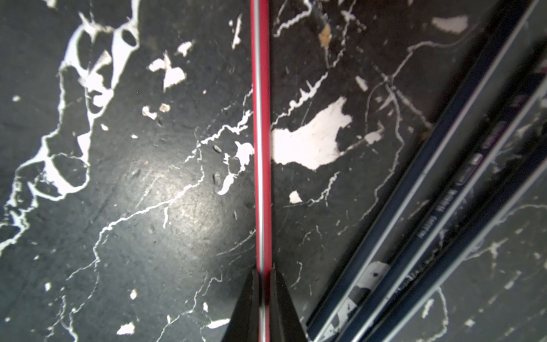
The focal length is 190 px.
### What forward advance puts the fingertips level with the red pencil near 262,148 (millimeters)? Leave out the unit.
15

